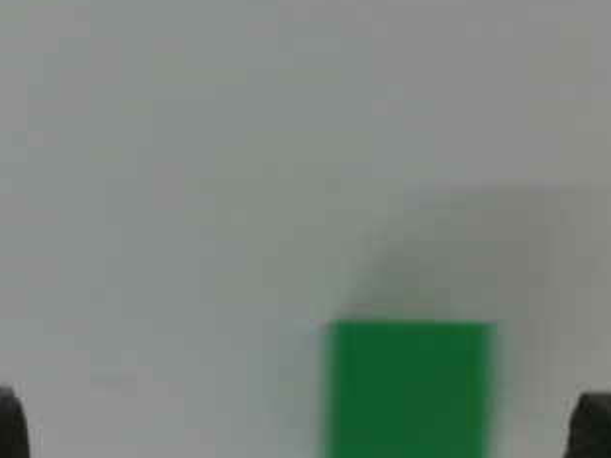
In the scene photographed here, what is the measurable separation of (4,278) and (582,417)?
0.817 feet

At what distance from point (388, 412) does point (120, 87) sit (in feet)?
0.504

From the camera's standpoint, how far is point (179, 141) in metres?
0.327

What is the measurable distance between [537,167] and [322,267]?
88 mm

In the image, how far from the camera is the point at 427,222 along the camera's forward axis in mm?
329

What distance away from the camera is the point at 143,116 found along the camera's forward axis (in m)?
0.326

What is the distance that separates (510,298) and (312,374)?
7.7 centimetres

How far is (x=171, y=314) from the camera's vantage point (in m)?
0.321

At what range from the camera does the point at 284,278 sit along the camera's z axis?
0.324 metres

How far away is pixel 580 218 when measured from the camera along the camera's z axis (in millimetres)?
330

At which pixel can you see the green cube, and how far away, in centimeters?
(408, 404), 27.5 centimeters

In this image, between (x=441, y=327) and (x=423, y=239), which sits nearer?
(x=441, y=327)

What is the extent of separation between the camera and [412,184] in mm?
331

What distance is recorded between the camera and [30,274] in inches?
12.56

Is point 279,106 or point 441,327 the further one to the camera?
point 279,106

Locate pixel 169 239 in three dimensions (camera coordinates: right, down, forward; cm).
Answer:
(-5.0, 0.4, 32.3)

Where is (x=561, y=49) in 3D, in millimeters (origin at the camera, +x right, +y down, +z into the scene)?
(96, -67, 340)
